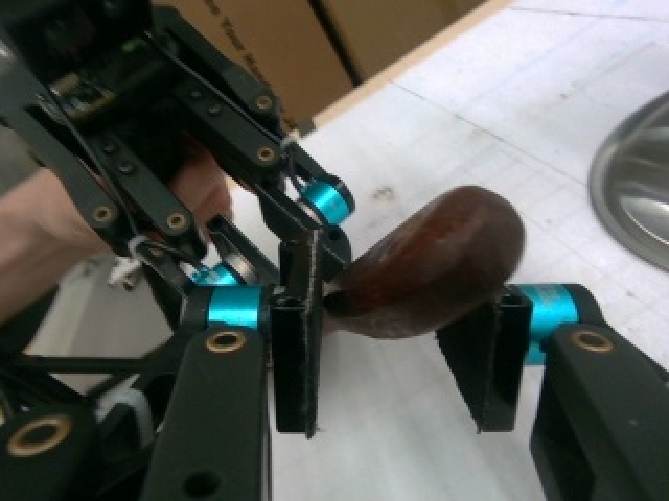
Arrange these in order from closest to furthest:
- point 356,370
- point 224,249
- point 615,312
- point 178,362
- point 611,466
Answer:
1. point 611,466
2. point 178,362
3. point 224,249
4. point 615,312
5. point 356,370

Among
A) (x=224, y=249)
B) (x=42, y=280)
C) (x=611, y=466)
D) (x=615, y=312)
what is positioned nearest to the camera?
(x=611, y=466)

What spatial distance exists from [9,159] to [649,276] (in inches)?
114.87

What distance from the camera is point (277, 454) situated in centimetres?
20.1

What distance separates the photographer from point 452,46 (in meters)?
0.427

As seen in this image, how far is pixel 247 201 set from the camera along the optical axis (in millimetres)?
414

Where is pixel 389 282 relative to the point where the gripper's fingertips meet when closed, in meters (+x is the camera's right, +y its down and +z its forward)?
(0.001, 0.000, -0.033)

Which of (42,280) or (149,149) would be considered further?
(42,280)

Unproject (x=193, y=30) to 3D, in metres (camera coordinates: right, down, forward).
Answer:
(-0.053, -0.082, 0.168)

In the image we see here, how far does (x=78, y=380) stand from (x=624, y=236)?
174.9cm

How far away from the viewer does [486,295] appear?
0.077 m

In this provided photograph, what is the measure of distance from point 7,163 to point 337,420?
2.850 metres

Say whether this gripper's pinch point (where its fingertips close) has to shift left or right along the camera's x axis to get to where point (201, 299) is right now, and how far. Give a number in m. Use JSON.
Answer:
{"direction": "left", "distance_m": 0.033}

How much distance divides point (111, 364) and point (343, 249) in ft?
4.989

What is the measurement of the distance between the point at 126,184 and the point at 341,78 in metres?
1.827

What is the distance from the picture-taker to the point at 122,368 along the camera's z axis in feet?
4.722

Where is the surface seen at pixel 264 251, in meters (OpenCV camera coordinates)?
(-0.052, 0.001, 0.334)

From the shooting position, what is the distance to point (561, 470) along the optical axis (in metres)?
0.069

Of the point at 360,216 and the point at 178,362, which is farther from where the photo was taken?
the point at 360,216

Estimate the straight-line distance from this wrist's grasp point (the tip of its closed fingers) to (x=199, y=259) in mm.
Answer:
57

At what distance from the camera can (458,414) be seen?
0.171m

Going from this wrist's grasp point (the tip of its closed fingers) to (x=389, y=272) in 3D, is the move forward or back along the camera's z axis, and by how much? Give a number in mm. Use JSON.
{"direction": "back", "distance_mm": 33}

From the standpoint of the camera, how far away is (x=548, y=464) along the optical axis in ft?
0.238

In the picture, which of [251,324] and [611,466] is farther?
[251,324]

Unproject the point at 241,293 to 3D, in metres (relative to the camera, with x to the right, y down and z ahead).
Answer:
(-0.017, 0.008, 0.085)

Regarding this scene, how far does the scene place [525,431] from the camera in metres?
0.154

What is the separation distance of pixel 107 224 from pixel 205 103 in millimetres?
54
